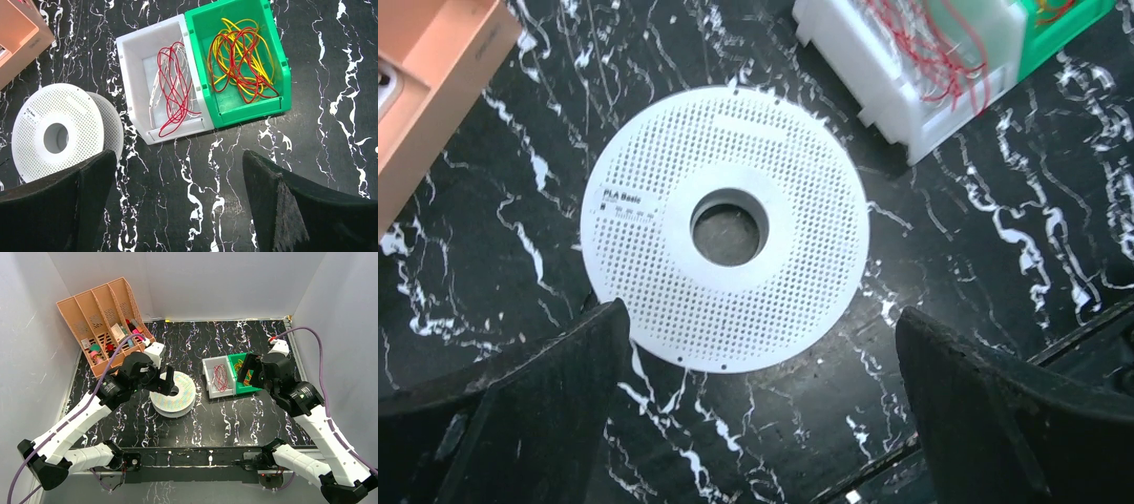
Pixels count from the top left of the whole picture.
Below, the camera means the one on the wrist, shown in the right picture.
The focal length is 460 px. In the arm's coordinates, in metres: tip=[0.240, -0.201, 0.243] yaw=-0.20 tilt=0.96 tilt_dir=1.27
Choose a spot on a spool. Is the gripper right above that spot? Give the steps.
Spool: pixel (790, 262)
Spot straight below the gripper: (729, 300)
Error right in the image ≈ 0.043 m
Error up in the image ≈ 0.026 m
Image right, in the arm's axes = (cos(yaw), sin(yaw)) = (cos(-0.20), sin(-0.20)) = (0.980, -0.199)
Image up, in the arm's axes = (-sin(yaw), cos(yaw)) = (0.199, 0.980)
Move = error right × image right + error up × image up = 0.043 × (0.980, -0.199) + 0.026 × (0.199, 0.980) = (0.047, 0.017) m
New position = tip + move = (0.240, -0.201) + (0.047, 0.017) = (0.287, -0.184) m
Distance to move = √(0.047² + 0.017²) = 0.050 m
Lined up (within 0.02 m)? 0.050 ≥ 0.02, so no
